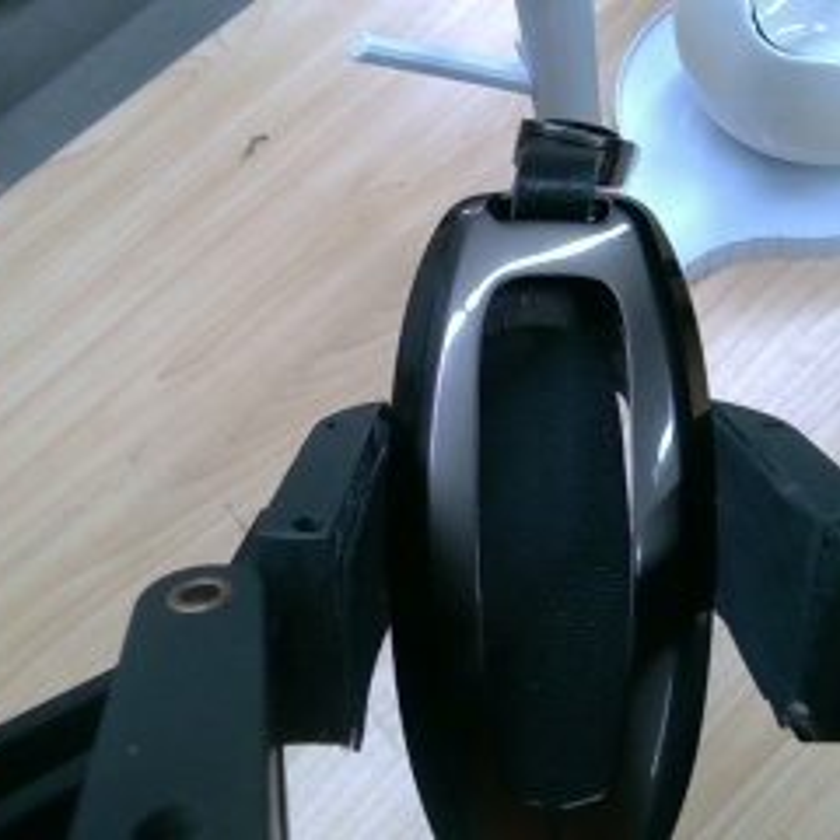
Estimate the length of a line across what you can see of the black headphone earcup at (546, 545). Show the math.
Physical span ≈ 1.8 cm
Endpoints: (482, 547), (629, 543)
Apparent span = √((629 − 482)² + (547 − 543)²) = 147 px
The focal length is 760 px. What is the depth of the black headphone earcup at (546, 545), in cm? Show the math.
Distance from the camera = focal length × physical span ÷ apparent span = 760 × 1.8 ÷ 147 = 9.3 cm
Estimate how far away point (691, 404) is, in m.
0.096
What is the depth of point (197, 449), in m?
0.351
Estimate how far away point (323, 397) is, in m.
0.349
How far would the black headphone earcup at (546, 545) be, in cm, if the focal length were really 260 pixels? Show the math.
Distance from the camera = focal length × physical span ÷ apparent span = 260 × 1.8 ÷ 147 = 3.2 cm
